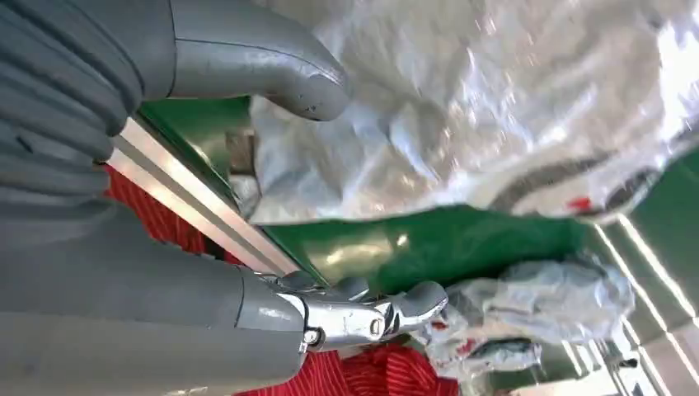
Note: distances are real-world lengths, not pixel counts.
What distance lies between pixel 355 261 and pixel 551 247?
0.19 meters

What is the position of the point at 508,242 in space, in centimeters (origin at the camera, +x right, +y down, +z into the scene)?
(14.3, 3.8, 32.5)

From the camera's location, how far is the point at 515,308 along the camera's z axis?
34.3 centimetres

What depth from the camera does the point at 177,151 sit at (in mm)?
240

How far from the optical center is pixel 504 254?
0.34 metres

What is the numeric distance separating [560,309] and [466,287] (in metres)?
0.08

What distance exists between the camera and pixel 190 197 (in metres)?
0.27

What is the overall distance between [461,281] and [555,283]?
0.09 metres

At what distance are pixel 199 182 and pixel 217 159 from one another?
0.02m

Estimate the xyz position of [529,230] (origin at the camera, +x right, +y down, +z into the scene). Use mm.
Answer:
(156, 26, 311)

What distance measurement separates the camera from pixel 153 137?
22.0 centimetres

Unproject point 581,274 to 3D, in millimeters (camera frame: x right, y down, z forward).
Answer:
(203, 65, 312)

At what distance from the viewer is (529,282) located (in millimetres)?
322

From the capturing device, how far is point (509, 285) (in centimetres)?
33.0

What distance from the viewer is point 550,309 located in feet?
1.08

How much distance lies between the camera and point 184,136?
23.2cm
